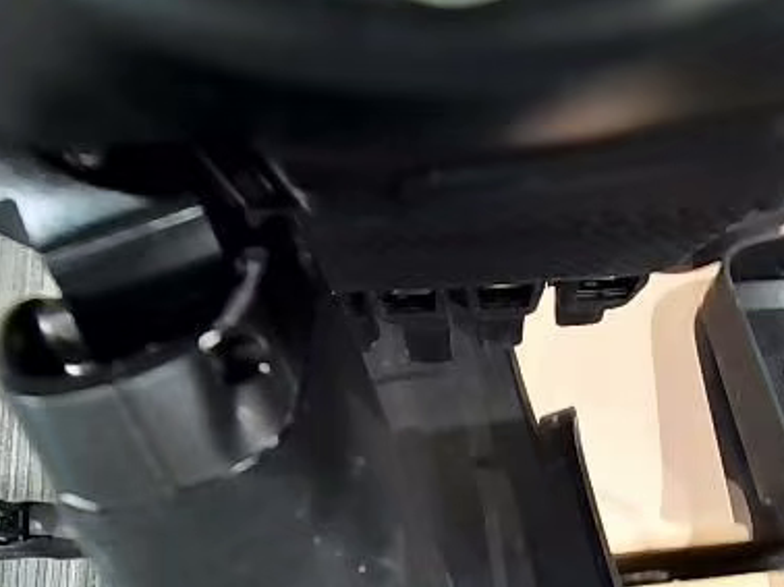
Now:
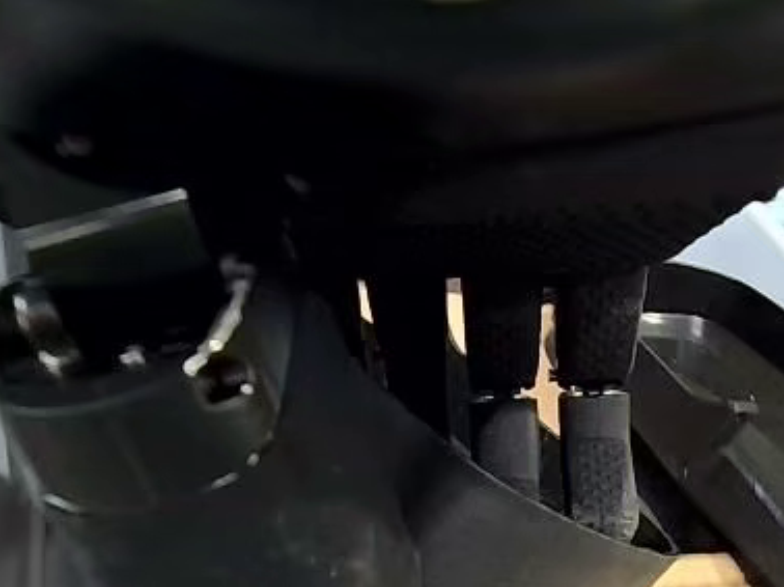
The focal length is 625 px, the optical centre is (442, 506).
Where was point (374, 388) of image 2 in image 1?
on the gripper
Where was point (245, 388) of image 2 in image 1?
on the gripper
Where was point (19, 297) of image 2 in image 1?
on the gripper
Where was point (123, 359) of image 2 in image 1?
on the gripper
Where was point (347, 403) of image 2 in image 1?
on the gripper
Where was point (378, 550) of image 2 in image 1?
on the gripper
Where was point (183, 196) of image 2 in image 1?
on the gripper
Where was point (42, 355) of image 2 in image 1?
on the gripper
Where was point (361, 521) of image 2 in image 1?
on the gripper
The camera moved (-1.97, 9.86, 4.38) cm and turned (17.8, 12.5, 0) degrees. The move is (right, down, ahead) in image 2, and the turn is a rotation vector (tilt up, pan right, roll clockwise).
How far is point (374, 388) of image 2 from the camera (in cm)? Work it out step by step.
In image 1: it moves with the camera, so can't triangulate
Depth by eye ≈ 7.0 cm
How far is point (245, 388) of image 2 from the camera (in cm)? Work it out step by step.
In image 1: it moves with the camera, so can't triangulate
Depth by eye ≈ 5.1 cm
